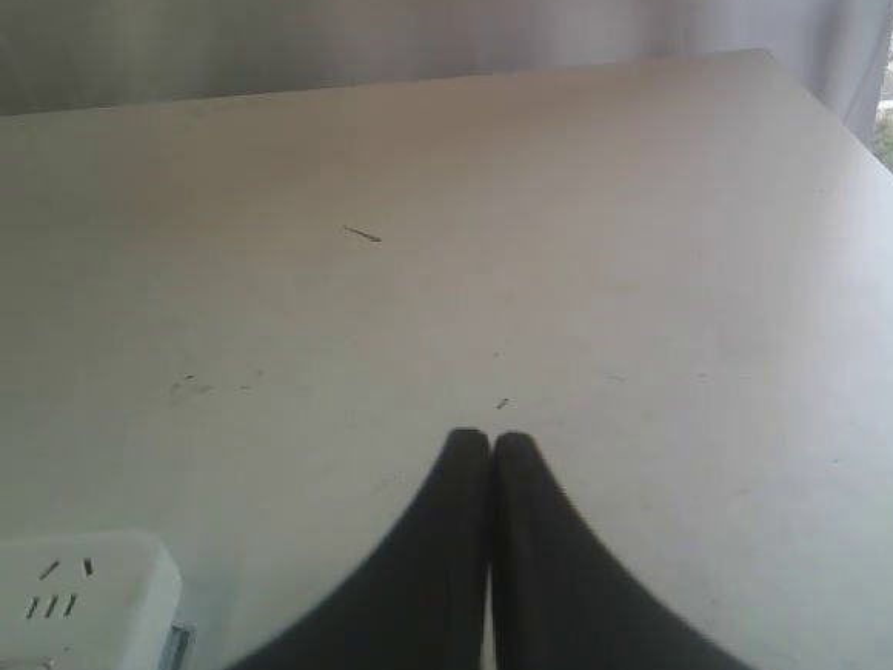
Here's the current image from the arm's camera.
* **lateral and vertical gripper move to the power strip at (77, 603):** 0.133 m left, then 0.115 m down
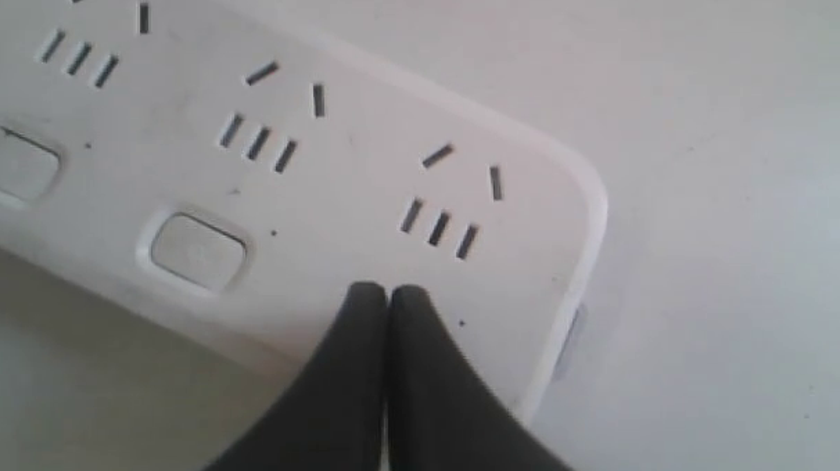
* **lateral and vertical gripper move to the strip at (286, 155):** 0.022 m left, then 0.029 m up
